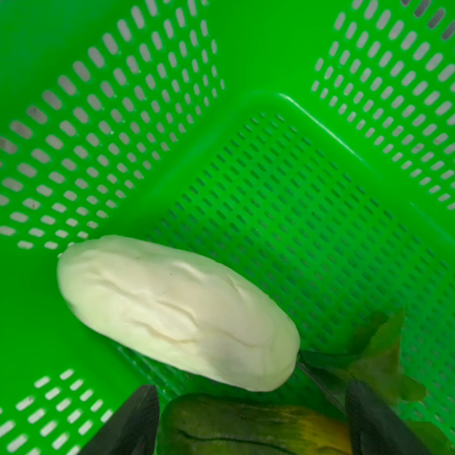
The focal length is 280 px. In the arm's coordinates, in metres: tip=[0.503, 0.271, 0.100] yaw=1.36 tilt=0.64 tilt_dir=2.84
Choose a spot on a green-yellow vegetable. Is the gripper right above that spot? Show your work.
Green-yellow vegetable: at (256, 444)
Where the gripper would land: (240, 366)
Offset right in the image ≈ 0.007 m
Offset up in the image ≈ -0.034 m
Image right, in the arm's axes = (cos(yaw), sin(yaw)) = (cos(1.36), sin(1.36)) = (0.209, 0.978)
Image up, in the arm's axes = (-sin(yaw), cos(yaw)) = (-0.978, 0.209)
Move = offset right · image right + offset up · image up = 0.007 · (0.209, 0.978) + (-0.034) · (-0.978, 0.209) = (0.035, 0.000) m
Target = tip + move = (0.503, 0.271) + (0.035, 0.000) = (0.538, 0.271) m
Length of the move = √(0.035² + 0.000²) = 0.035 m
Lined up (within 0.02 m)? 0.035 ≥ 0.02, so no
